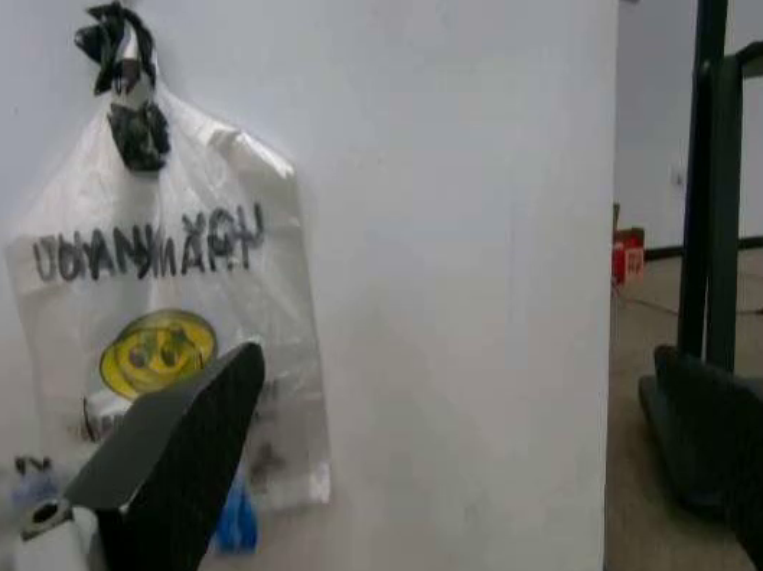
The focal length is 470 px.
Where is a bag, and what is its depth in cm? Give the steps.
Location: (155, 258)
Opposite edges: (11, 281), (301, 241)
Size in the image = √((301 - 11)² + (281 - 241)²) = 293 px
True size ≈ 30.9 cm
Distance = focal length × true size / size in the image = 470 × 30.9 / 293 = 49.6 cm
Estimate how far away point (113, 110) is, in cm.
45.8
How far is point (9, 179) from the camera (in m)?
0.484
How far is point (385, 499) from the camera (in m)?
0.587
